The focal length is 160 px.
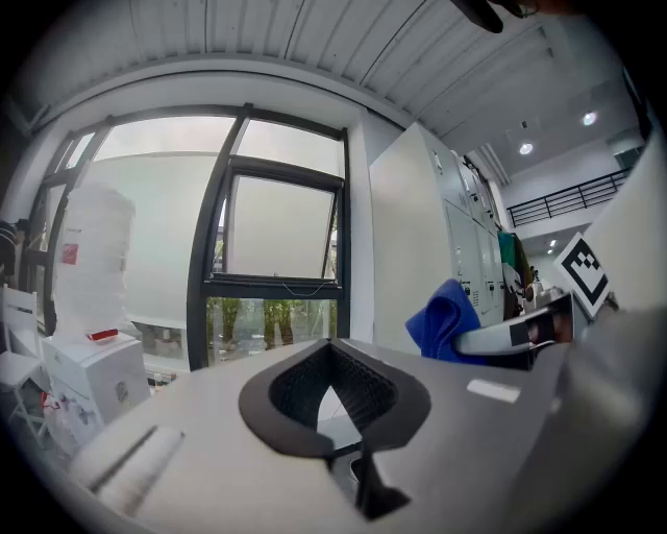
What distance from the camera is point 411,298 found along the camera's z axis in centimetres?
59.8

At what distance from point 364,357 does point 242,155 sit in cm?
128.1

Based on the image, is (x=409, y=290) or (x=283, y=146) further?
(x=283, y=146)

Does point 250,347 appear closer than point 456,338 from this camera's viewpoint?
No

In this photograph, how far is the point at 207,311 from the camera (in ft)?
2.679

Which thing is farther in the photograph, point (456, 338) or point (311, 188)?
point (311, 188)

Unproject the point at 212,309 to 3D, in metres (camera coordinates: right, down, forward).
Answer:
(-0.746, 0.276, 0.830)

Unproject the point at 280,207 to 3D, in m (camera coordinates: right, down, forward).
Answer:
(-0.358, -0.415, 1.053)

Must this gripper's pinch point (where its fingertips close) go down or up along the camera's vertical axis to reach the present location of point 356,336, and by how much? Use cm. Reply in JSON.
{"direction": "down", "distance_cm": 39.4}

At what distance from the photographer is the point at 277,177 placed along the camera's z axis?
40.15 inches

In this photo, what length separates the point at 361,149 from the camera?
3.304 ft

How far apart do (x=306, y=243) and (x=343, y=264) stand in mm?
299

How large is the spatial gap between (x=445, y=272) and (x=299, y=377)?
57.5 cm

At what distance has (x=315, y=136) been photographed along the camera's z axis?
1.153 meters

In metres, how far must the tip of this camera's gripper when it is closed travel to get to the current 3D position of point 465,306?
0.133

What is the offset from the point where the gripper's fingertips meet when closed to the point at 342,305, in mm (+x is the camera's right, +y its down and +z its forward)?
(68, 221, 953)

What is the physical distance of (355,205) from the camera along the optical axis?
3.468ft

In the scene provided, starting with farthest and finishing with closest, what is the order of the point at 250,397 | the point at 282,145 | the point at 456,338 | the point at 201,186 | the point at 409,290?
1. the point at 282,145
2. the point at 201,186
3. the point at 409,290
4. the point at 456,338
5. the point at 250,397

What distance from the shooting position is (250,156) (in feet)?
2.911

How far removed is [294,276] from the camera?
1.046 metres

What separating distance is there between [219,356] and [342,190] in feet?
4.866

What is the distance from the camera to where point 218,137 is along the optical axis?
85.0 cm

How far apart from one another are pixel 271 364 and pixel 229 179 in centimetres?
120.2

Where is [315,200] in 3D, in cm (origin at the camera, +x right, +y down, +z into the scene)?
(-12.3, -49.9, 116.0)

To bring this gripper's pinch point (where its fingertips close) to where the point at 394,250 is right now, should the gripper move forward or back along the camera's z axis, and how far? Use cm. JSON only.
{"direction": "forward", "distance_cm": 59.9}

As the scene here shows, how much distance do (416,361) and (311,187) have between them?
1258mm

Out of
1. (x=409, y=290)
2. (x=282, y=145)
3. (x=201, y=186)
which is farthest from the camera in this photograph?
(x=282, y=145)
